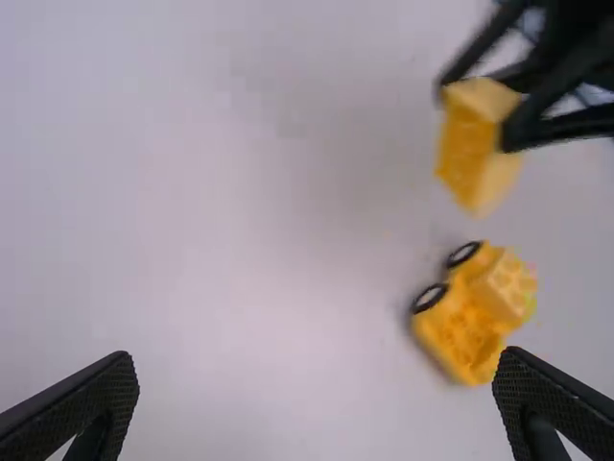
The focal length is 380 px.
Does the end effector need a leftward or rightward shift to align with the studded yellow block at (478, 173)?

right

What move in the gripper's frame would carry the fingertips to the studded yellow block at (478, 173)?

right by 6.3 cm, up by 3.0 cm and forward by 7.2 cm

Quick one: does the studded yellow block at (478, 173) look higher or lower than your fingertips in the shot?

higher

